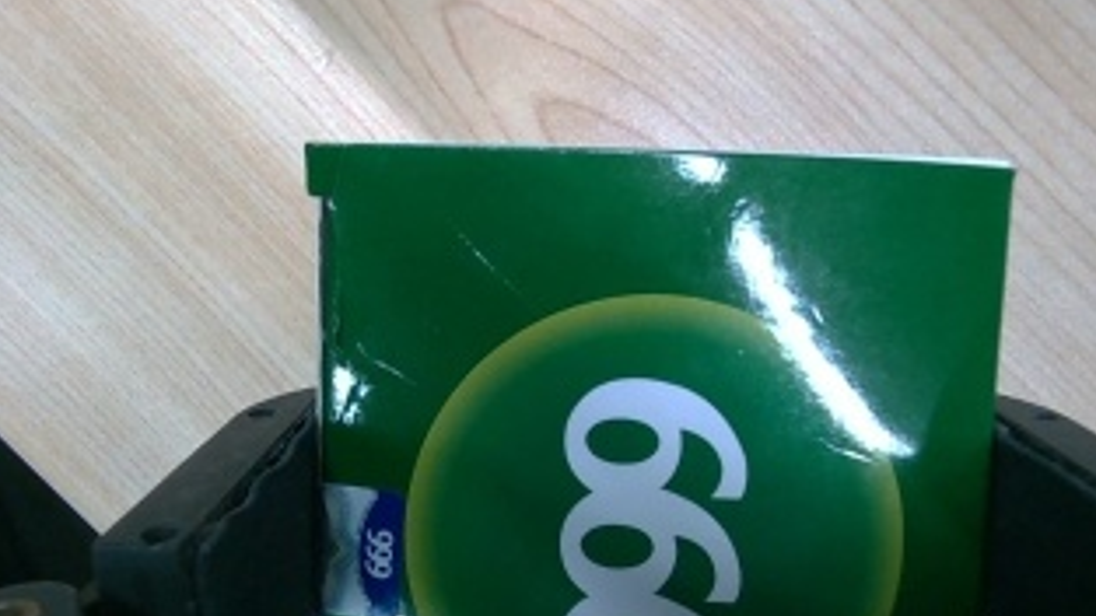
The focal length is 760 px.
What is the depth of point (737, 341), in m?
0.079
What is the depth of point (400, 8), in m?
0.155
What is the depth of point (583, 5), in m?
0.153
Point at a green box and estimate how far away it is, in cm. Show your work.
Location: (660, 344)
Edges: (323, 470), (985, 470)
Apparent span = 985 - 323 = 662 px
Physical span: about 7.1 cm
Distance from the camera = focal length * physical span / apparent span = 760 * 7.1 / 662 = 8.2 cm
